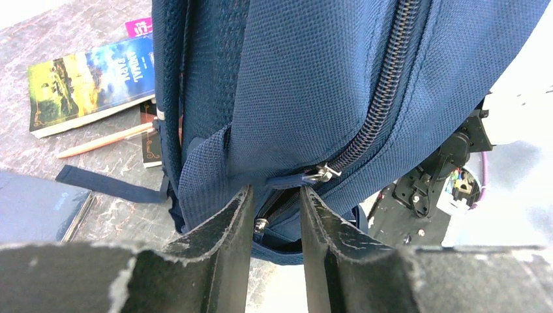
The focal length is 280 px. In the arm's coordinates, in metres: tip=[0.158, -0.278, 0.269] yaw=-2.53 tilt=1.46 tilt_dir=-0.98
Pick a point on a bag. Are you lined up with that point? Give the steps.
Bag: at (321, 88)
Spot straight below the gripper: (277, 192)
Gap right in the image ≈ 0.007 m
Gap up in the image ≈ 0.016 m
Image right, in the arm's axes = (cos(yaw), sin(yaw)) = (cos(-2.53), sin(-2.53)) = (-0.819, -0.574)
Image up, in the arm's axes = (-sin(yaw), cos(yaw)) = (0.574, -0.819)
Move = gap right × image right + gap up × image up = 0.007 × (-0.819, -0.574) + 0.016 × (0.574, -0.819) = (0.003, -0.017) m
New position = tip + move = (0.158, -0.278) + (0.003, -0.017) = (0.161, -0.295) m
Length of the move = √(0.003² + (-0.017)²) = 0.017 m
Lined up (within 0.02 m)? 0.017 < 0.02, so yes
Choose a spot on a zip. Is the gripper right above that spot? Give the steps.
Zip: at (327, 171)
Spot straight below the gripper: (277, 192)
Gap right in the image ≈ 0.020 m
Gap up in the image ≈ 0.001 m
Image right, in the arm's axes = (cos(yaw), sin(yaw)) = (cos(-2.53), sin(-2.53)) = (-0.819, -0.574)
Image up, in the arm's axes = (-sin(yaw), cos(yaw)) = (0.574, -0.819)
Move = gap right × image right + gap up × image up = 0.020 × (-0.819, -0.574) + 0.001 × (0.574, -0.819) = (-0.016, -0.012) m
New position = tip + move = (0.158, -0.278) + (-0.016, -0.012) = (0.142, -0.290) m
Length of the move = √((-0.016)² + (-0.012)²) = 0.02000 m
Lined up (within 0.02 m)? 0.02000 ≥ 0.02, so no
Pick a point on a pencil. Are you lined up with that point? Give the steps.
Pencil: at (145, 127)
Spot straight below the gripper: (277, 192)
Gap right in the image ≈ -0.171 m
Gap up in the image ≈ 0.209 m
Image right, in the arm's axes = (cos(yaw), sin(yaw)) = (cos(-2.53), sin(-2.53)) = (-0.819, -0.574)
Image up, in the arm's axes = (-sin(yaw), cos(yaw)) = (0.574, -0.819)
Move = gap right × image right + gap up × image up = -0.171 × (-0.819, -0.574) + 0.209 × (0.574, -0.819) = (0.260, -0.073) m
New position = tip + move = (0.158, -0.278) + (0.260, -0.073) = (0.418, -0.351) m
Length of the move = √(0.260² + (-0.073)²) = 0.270 m
Lined up (within 0.02 m)? 0.270 ≥ 0.02, so no
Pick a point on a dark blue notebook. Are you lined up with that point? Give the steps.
Dark blue notebook: at (45, 205)
Spot straight below the gripper: (277, 192)
Gap right in the image ≈ -0.255 m
Gap up in the image ≈ 0.074 m, after correcting for the viewing angle (in raw pixels, the point is below the landing spot)
Image right, in the arm's axes = (cos(yaw), sin(yaw)) = (cos(-2.53), sin(-2.53)) = (-0.819, -0.574)
Image up, in the arm's axes = (-sin(yaw), cos(yaw)) = (0.574, -0.819)
Move = gap right × image right + gap up × image up = -0.255 × (-0.819, -0.574) + 0.074 × (0.574, -0.819) = (0.251, 0.086) m
New position = tip + move = (0.158, -0.278) + (0.251, 0.086) = (0.409, -0.192) m
Length of the move = √(0.251² + 0.086²) = 0.265 m
Lined up (within 0.02 m)? 0.265 ≥ 0.02, so no
